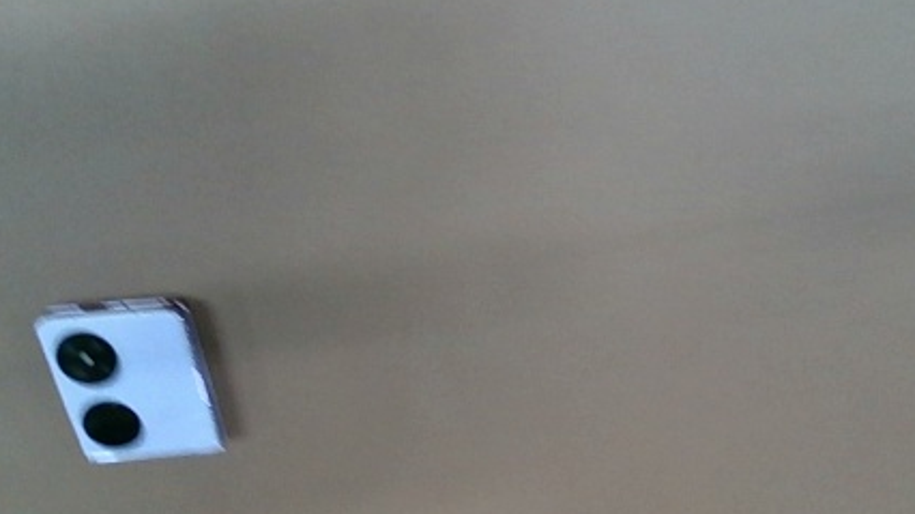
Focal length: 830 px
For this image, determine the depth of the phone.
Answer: 16.5 inches, roughly.
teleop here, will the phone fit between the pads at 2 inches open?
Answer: no
